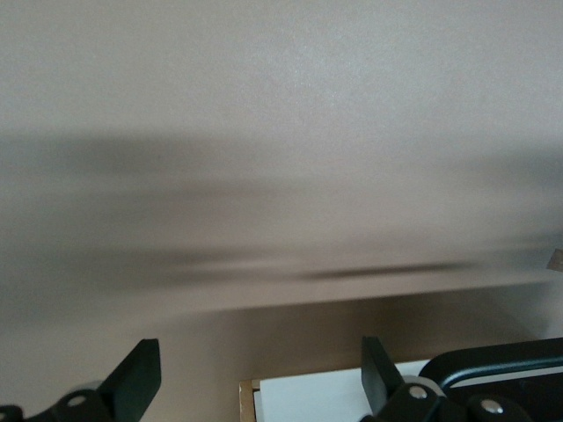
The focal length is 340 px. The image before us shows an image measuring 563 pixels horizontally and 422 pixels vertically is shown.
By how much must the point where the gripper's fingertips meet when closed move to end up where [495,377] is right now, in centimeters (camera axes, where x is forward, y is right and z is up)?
(2.6, 12.9, -3.0)

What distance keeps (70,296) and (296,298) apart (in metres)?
0.186

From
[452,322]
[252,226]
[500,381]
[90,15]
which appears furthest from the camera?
[452,322]

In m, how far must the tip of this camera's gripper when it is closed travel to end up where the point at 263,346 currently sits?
0.166

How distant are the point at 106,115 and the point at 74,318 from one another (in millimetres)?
167

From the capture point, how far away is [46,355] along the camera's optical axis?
0.282 meters

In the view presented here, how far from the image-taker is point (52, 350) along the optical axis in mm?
282

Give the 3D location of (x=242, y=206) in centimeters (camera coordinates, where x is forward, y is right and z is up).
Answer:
(27.3, -3.3, 0.7)

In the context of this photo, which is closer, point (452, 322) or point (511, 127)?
point (511, 127)

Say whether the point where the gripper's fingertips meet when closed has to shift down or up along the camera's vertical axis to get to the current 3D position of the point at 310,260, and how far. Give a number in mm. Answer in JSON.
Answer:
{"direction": "up", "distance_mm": 22}

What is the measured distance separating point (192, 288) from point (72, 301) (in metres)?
0.094

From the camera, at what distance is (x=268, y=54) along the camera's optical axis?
0.242m

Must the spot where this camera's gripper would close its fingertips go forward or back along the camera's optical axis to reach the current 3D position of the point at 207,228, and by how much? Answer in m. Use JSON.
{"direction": "forward", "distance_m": 0.109}

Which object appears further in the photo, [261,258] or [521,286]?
[521,286]

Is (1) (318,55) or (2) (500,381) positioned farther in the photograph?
(1) (318,55)

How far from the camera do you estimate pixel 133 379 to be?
124 mm

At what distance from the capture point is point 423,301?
0.336 metres

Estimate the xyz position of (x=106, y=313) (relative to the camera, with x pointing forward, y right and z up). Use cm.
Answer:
(28.0, -14.8, -8.2)

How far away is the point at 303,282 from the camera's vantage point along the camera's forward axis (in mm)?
305

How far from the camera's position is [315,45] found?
24.5 centimetres

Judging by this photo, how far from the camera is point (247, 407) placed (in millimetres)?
304

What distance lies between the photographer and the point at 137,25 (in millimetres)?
222

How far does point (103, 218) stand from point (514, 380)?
29.0cm

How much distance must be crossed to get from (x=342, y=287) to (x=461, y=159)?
15.5 cm

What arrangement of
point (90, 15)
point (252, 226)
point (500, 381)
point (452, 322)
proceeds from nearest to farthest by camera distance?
point (500, 381)
point (90, 15)
point (252, 226)
point (452, 322)

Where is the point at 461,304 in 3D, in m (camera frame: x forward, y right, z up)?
(0.347, 0.182, -0.092)

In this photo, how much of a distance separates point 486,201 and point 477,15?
156 mm
